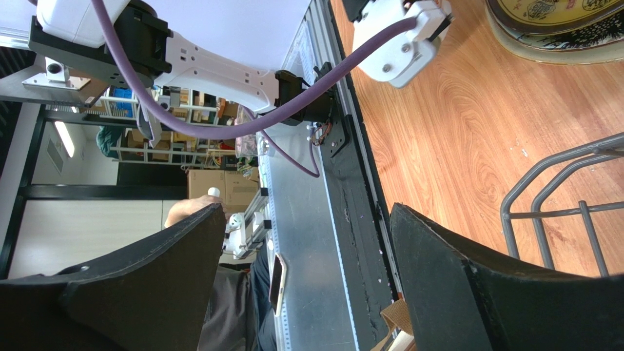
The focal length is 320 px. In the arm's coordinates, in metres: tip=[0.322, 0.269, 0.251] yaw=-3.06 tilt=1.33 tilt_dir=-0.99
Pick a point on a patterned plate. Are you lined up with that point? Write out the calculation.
Patterned plate: at (605, 54)
Spot straight below the gripper: (570, 212)
Offset right in the image ≈ 0.047 m
Offset up in the image ≈ 0.108 m
Image right, in the arm's axes = (cos(yaw), sin(yaw)) = (cos(-3.06), sin(-3.06)) = (-0.997, -0.082)
Image up, in the arm's axes = (-sin(yaw), cos(yaw)) = (0.082, -0.997)
Move = offset right × image right + offset up × image up = 0.047 × (-0.997, -0.082) + 0.108 × (0.082, -0.997) = (-0.038, -0.112) m
New position = tip + move = (0.322, 0.269) + (-0.038, -0.112) = (0.284, 0.157) m
Length of the move = √((-0.038)² + (-0.112)²) = 0.118 m
Lined up (within 0.02 m)? 0.118 ≥ 0.02, so no
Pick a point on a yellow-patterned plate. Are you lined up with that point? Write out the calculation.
Yellow-patterned plate: at (538, 17)
Spot straight below the gripper: (570, 212)
Offset right in the image ≈ 0.010 m, ignoring height (the point only appears left of the landing spot because of the viewpoint)
Offset up in the image ≈ 0.160 m
Image right, in the arm's axes = (cos(yaw), sin(yaw)) = (cos(-3.06), sin(-3.06)) = (-0.997, -0.082)
Image up, in the arm's axes = (-sin(yaw), cos(yaw)) = (0.082, -0.997)
Move = offset right × image right + offset up × image up = 0.010 × (-0.997, -0.082) + 0.160 × (0.082, -0.997) = (0.003, -0.160) m
New position = tip + move = (0.322, 0.269) + (0.003, -0.160) = (0.325, 0.109) m
Length of the move = √(0.003² + (-0.160)²) = 0.160 m
Lined up (within 0.02 m)? 0.160 ≥ 0.02, so no
